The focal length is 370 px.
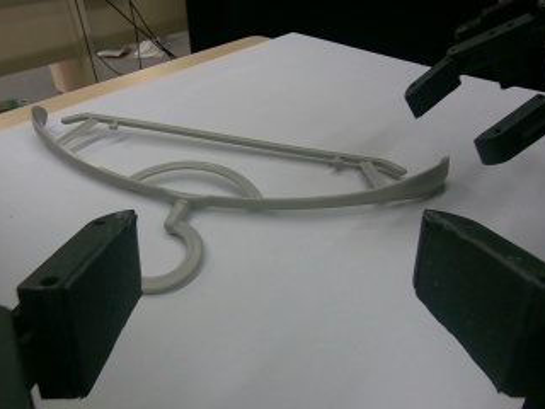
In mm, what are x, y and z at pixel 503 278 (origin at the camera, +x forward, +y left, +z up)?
(73, -44, -14)

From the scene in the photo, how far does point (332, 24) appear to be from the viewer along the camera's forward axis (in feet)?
3.687

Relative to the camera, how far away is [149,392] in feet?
0.607

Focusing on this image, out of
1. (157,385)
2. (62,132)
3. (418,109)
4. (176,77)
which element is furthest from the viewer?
(176,77)

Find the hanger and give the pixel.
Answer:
(229,183)

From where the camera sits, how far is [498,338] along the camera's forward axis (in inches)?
2.94

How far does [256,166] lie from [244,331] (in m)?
0.171

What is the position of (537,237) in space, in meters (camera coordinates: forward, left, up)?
(0.291, -0.200, -0.025)

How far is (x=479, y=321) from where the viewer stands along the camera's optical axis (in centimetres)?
8.0

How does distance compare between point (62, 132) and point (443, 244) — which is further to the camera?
point (62, 132)

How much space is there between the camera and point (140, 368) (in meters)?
0.194

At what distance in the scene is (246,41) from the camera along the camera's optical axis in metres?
0.711

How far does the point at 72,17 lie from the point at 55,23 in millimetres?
67

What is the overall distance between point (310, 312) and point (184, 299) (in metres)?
0.079

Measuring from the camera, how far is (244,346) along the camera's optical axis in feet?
0.684

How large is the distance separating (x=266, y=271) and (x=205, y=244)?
0.166 ft

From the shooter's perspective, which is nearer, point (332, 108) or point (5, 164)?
point (5, 164)

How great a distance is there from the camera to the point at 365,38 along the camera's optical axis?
106.0 centimetres
